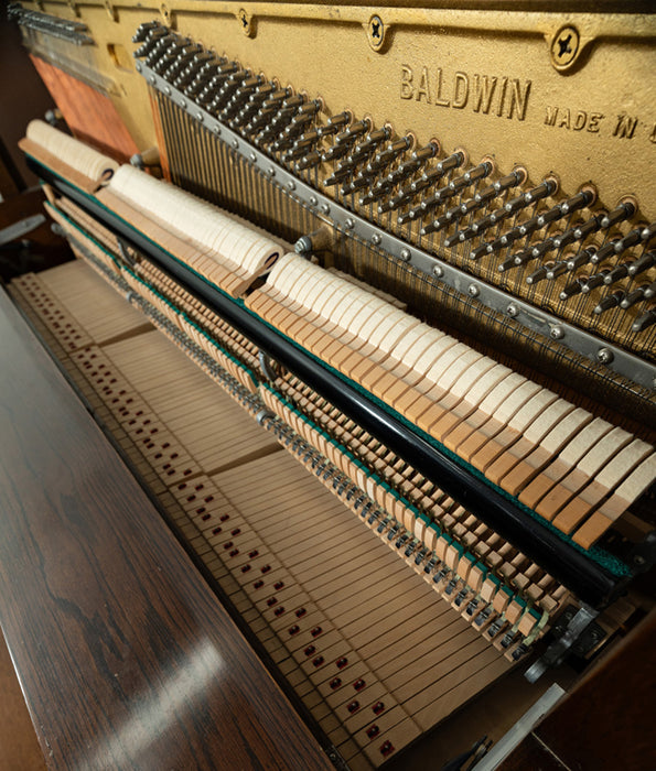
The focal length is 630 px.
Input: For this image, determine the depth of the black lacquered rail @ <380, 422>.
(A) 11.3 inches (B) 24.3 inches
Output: (B) 24.3 inches
